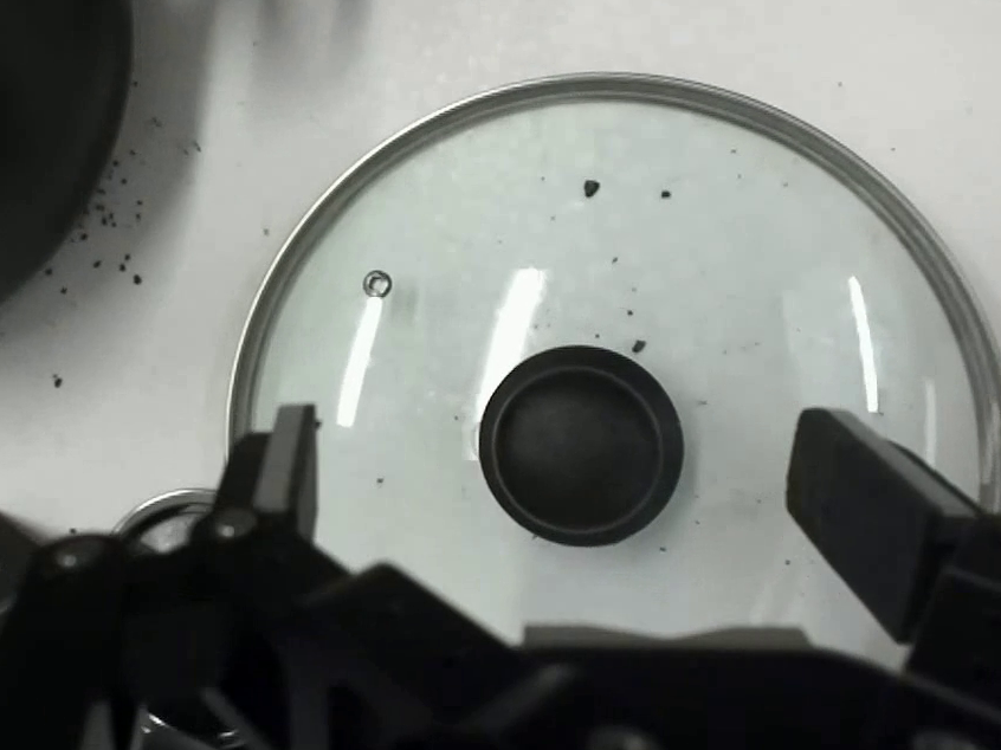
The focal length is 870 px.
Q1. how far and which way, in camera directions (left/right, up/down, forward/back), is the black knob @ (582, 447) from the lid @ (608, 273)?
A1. Left by 0.021m, then down by 0.052m, then back by 0.053m.

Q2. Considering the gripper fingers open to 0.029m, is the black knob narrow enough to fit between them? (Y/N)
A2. N.

